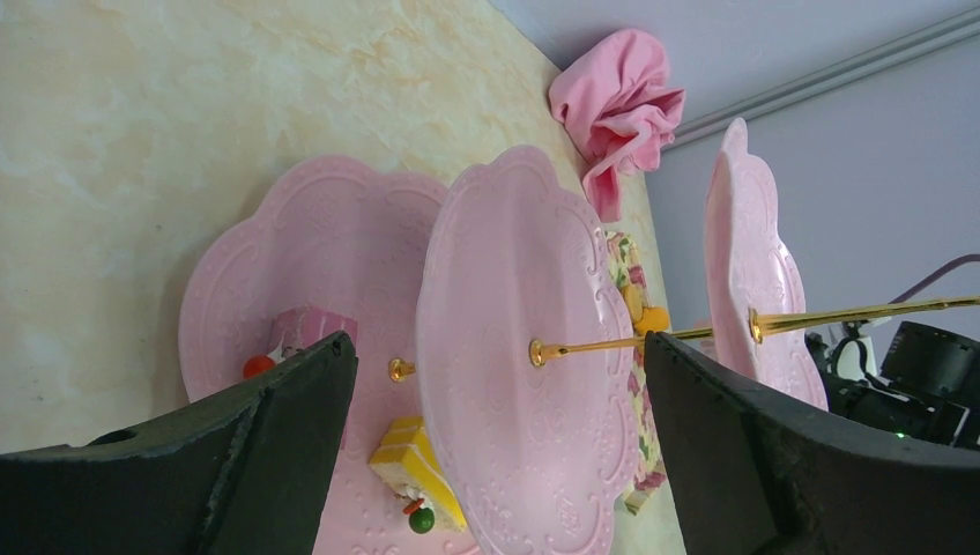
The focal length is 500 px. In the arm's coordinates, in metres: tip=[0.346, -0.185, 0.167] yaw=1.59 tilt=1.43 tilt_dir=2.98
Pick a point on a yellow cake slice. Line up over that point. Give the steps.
Yellow cake slice: pixel (402, 463)
Going straight down, the gripper lands at: (420, 363)
Offset right in the picture ≈ 0.076 m, after correcting for the viewing angle (in raw pixels, the point is left of the landing spot)
Offset up in the picture ≈ -0.018 m
Picture right, in the arm's axes = (cos(yaw), sin(yaw)) = (cos(1.59), sin(1.59)) = (-0.019, 1.000)
Picture up, in the arm's axes = (-sin(yaw), cos(yaw)) = (-1.000, -0.019)
Move = offset right · picture right + offset up · picture up = 0.076 · (-0.019, 1.000) + (-0.018) · (-1.000, -0.019) = (0.017, 0.076) m
Target = tip + move = (0.346, -0.185) + (0.017, 0.076) = (0.363, -0.109) m
Distance to move = √(0.017² + 0.076²) = 0.078 m
Lined up before moving (within 0.02 m)? 0.078 ≥ 0.02, so no
